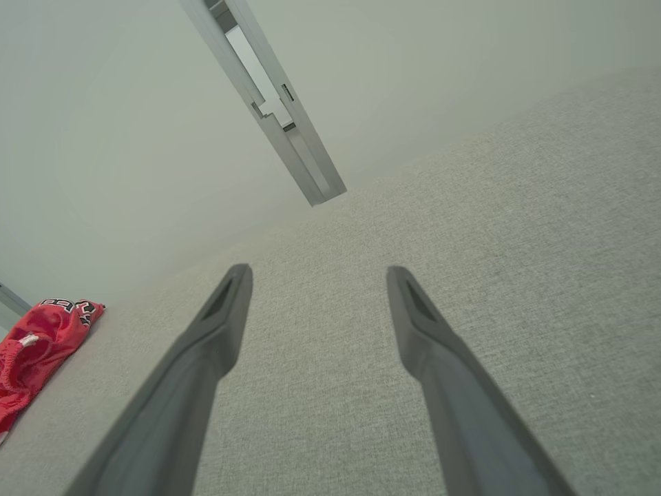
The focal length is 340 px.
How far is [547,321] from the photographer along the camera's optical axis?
201 mm

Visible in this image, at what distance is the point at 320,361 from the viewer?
9.91 inches

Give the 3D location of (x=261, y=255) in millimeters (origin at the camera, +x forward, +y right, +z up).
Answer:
(431, -88, -9)

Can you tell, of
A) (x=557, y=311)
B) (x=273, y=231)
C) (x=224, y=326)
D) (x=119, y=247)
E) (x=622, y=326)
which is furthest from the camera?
(x=119, y=247)

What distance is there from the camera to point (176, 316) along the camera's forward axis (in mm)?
411

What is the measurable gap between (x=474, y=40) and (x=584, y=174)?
1.580 feet

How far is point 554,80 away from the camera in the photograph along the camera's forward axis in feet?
2.202

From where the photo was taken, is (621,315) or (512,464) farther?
(621,315)

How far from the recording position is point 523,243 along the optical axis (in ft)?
0.818

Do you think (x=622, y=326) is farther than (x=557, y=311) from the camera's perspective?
No

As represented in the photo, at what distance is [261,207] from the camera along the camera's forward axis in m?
0.814

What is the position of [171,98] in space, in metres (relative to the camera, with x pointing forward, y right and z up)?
(0.669, -0.328, 0.309)

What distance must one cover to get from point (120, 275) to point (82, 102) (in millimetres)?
469

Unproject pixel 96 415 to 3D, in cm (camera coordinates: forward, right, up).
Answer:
(33.7, -24.8, -17.8)

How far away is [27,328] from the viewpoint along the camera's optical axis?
1.648ft

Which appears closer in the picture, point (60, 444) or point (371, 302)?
point (371, 302)

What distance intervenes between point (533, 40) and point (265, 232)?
0.603 meters

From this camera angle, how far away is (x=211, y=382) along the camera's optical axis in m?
0.074

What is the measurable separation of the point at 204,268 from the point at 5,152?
0.654 meters

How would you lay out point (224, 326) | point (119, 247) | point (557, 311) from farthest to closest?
point (119, 247)
point (557, 311)
point (224, 326)

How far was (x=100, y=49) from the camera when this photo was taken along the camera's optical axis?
24.13 inches

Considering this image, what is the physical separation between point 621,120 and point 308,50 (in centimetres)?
50.8

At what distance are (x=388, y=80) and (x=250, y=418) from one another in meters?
0.636
